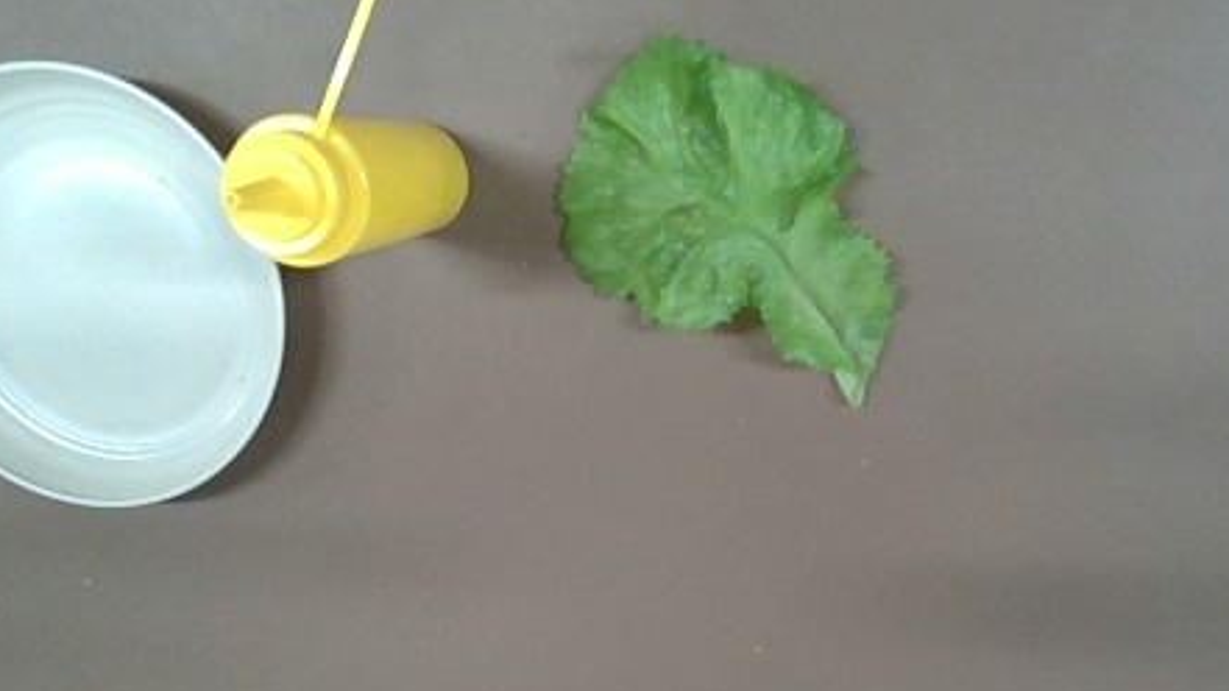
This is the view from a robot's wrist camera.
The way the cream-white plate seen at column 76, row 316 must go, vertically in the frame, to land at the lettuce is up.
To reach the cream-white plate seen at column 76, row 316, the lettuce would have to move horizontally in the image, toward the left.
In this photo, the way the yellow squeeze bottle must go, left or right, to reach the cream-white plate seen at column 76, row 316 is left.
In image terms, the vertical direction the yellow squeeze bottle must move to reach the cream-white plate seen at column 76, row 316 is down.
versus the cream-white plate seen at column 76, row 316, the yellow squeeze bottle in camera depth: closer
